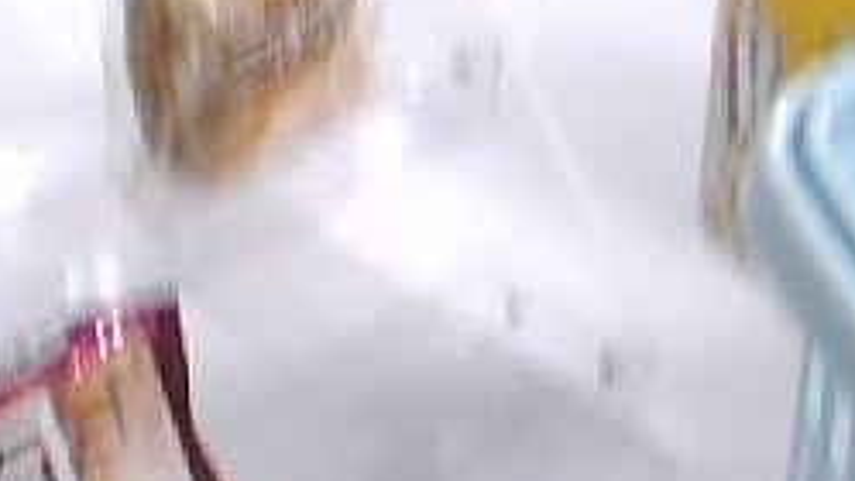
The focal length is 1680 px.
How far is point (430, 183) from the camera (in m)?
0.723
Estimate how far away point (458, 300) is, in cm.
65.8
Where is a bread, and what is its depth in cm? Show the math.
Pixel: (242, 18)
Opposite edges: (127, 70), (356, 21)
Apparent size = sqrt((356 - 127)^2 + (70 - 21)^2) = 234 px
True size ≈ 7.3 cm
Depth = focal length * true size / apparent size = 1680 * 7.3 / 234 = 52.4 cm
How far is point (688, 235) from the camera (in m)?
0.688
